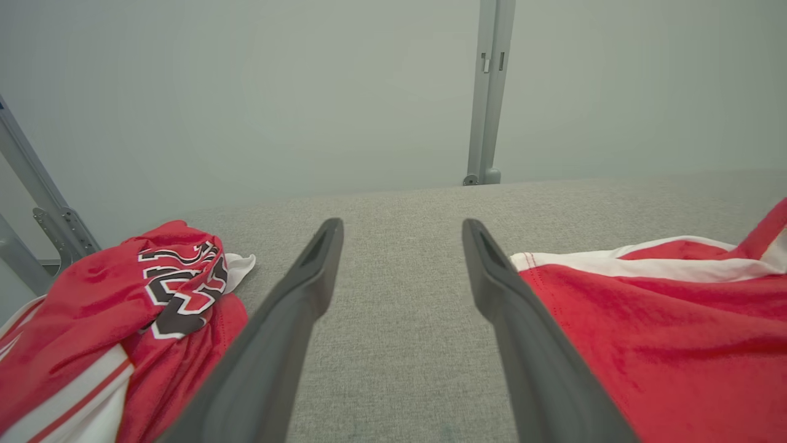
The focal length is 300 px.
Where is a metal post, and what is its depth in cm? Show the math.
Pixel: (489, 92)
Opposite edges: (473, 91), (503, 94)
Span in pixels = sqrt((503 - 473)^2 + (94 - 91)^2) = 30 px
True span ≈ 6.7 cm
Distance from the camera = focal length * true span / span in pixels = 300 * 6.7 / 30 = 67.0 cm
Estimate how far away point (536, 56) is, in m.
0.61
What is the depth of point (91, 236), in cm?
72.6
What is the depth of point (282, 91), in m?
0.60
